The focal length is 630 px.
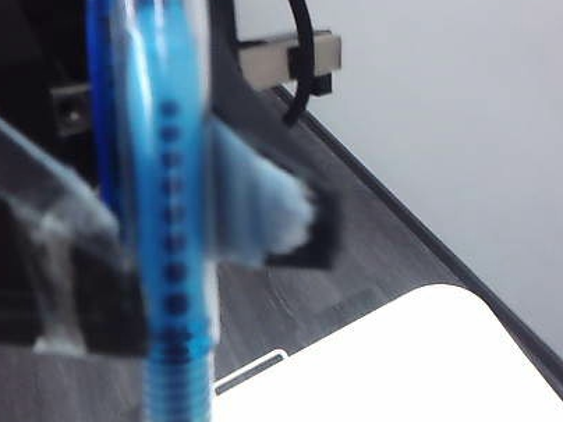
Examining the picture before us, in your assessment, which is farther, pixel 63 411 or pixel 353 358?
pixel 63 411

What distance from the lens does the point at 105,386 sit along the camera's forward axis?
55.13 inches

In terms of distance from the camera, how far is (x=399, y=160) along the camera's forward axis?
145.5 cm

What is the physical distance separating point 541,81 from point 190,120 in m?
0.960

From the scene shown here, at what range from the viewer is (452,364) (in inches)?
23.38

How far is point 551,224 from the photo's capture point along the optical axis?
1.055 metres

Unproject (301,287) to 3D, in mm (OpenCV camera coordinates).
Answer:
(47, 181, 1490)

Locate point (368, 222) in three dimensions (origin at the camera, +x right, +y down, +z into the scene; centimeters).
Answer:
(21.7, 2.8, 160.3)

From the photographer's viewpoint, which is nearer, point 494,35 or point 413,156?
point 494,35

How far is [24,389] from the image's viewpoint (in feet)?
4.710

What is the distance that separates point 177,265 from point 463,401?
0.541 metres

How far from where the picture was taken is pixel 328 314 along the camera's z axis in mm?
1421

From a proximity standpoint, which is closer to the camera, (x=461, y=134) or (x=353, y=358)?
(x=353, y=358)

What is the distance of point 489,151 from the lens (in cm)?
112.5

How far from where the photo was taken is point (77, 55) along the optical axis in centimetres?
13.8

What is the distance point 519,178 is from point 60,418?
3.450 ft

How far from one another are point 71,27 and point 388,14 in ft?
3.894
